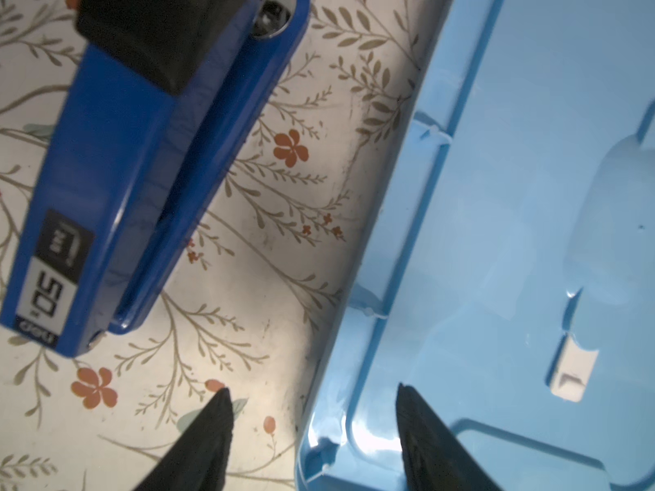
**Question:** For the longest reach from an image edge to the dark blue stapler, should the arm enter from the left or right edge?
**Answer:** right

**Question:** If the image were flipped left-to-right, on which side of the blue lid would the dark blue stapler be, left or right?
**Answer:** right

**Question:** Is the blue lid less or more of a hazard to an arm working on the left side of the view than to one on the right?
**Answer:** less

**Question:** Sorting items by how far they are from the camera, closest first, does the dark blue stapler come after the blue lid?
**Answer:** no

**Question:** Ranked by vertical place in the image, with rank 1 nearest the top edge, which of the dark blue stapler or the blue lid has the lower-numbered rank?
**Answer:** the dark blue stapler

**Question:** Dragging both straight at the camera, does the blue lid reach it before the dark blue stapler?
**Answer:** no

